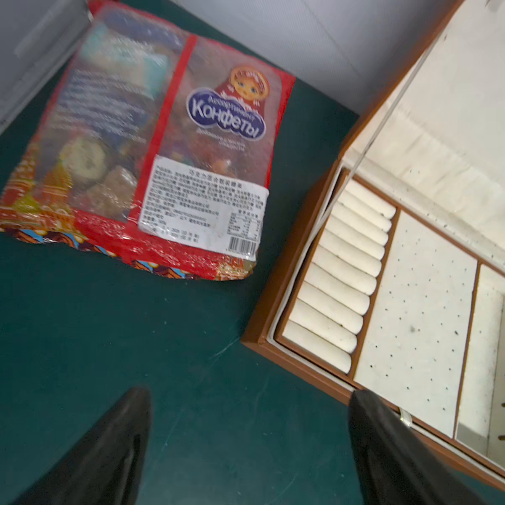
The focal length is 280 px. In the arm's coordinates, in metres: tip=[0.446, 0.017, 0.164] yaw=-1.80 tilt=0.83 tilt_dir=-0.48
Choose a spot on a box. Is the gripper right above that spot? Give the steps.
Box: pixel (484, 200)
Where the gripper would land: (203, 370)
Error right in the image: about 0.235 m
Error up in the image: about 0.130 m
Image right, in the arm's axes = (cos(yaw), sin(yaw)) = (cos(-1.80), sin(-1.80)) = (-0.227, -0.974)
Image up, in the arm's axes = (-sin(yaw), cos(yaw)) = (0.974, -0.227)
Move = error right * image right + error up * image up = 0.235 * (-0.227, -0.974) + 0.130 * (0.974, -0.227) = (0.073, -0.258) m
Target = tip + move = (0.446, 0.017) + (0.073, -0.258) = (0.519, -0.241) m
Length of the move = sqrt(0.073^2 + (-0.258)^2) = 0.268 m
Lined up (within 0.02 m)? 0.268 >= 0.02, so no
